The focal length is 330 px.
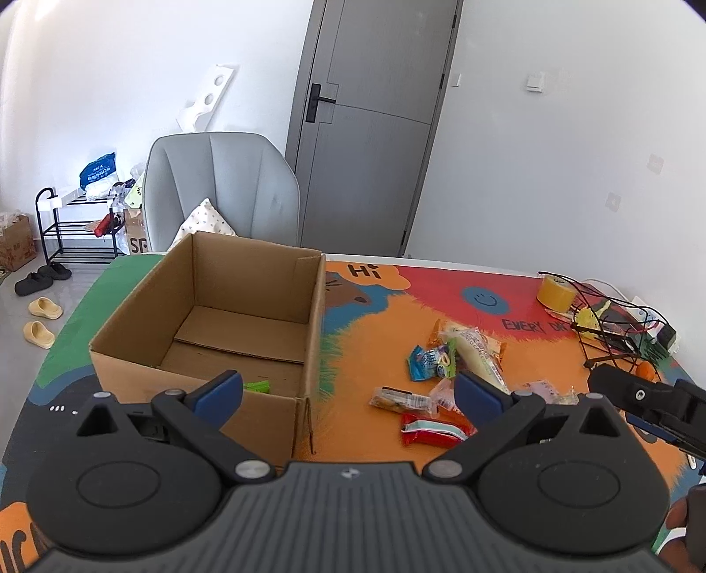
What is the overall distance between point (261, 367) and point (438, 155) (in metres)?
1.827

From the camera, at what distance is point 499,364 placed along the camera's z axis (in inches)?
14.63

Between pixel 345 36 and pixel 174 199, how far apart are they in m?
1.424

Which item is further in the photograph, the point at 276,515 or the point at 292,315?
the point at 292,315

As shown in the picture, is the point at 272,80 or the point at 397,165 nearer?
the point at 272,80

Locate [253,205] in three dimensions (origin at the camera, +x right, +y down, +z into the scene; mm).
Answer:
(-276, -262, 906)

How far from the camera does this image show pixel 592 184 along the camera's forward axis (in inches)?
31.07

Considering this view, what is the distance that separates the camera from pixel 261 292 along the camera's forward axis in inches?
14.19

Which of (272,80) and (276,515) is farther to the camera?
(272,80)

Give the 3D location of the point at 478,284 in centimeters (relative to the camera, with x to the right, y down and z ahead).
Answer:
(24.3, -2.0, 58.4)

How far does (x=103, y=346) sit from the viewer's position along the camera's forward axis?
0.179 m

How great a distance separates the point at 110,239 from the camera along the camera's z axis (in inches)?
62.01

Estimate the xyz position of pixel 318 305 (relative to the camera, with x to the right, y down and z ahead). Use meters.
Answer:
(-0.024, 0.008, 0.258)

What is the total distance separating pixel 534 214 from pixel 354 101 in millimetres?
1169

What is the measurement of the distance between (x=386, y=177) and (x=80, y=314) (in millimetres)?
1859

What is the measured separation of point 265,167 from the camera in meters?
0.875

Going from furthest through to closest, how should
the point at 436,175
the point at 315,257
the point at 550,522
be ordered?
1. the point at 436,175
2. the point at 315,257
3. the point at 550,522

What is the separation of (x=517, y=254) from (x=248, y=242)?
1147mm

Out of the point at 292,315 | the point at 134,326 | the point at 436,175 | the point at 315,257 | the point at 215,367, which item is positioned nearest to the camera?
the point at 134,326

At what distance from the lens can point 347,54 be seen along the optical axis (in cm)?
145.5

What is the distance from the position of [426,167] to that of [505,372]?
1.808m

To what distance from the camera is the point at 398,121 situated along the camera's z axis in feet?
5.683

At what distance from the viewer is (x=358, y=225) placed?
2.059 metres
